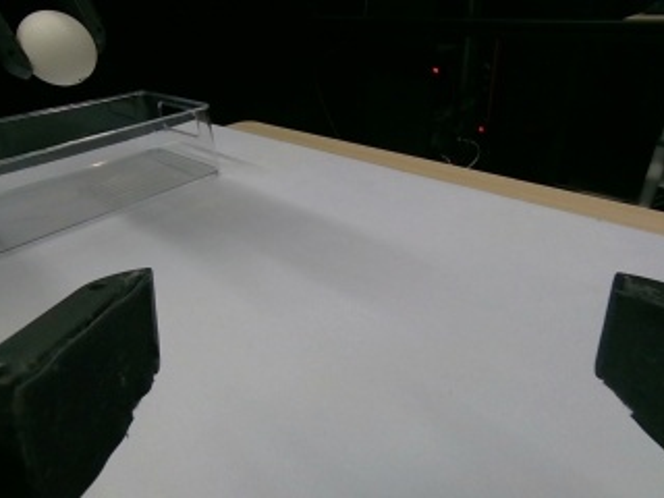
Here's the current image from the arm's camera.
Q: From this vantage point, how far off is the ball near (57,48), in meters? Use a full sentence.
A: The ball near (57,48) lies at roughly 0.250 m from the camera.
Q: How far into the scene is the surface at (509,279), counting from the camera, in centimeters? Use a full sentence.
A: Relative to the camera, the surface at (509,279) sits at a depth of 31.6 cm.
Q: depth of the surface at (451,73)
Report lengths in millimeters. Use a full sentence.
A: Looking through the camera, the surface at (451,73) is about 1611 mm away.
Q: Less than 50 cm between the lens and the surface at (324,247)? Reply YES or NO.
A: YES.
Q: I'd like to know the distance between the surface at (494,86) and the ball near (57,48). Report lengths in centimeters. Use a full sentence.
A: The direct distance between the surface at (494,86) and the ball near (57,48) works out to 166.1 cm.
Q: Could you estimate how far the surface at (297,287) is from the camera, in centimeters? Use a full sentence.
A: The estimated depth of the surface at (297,287) from the camera is 32.2 cm.
